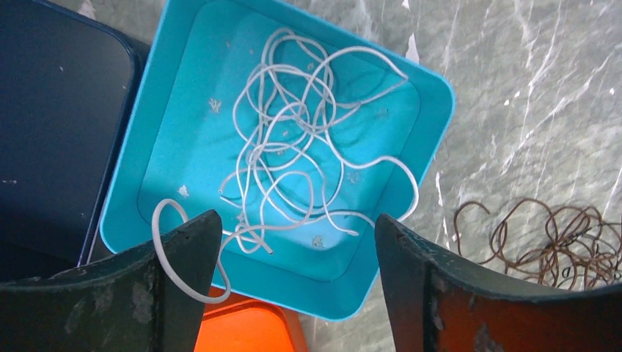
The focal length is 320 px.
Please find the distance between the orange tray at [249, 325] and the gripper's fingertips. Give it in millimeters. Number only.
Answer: 117
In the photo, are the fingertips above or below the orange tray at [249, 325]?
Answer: above
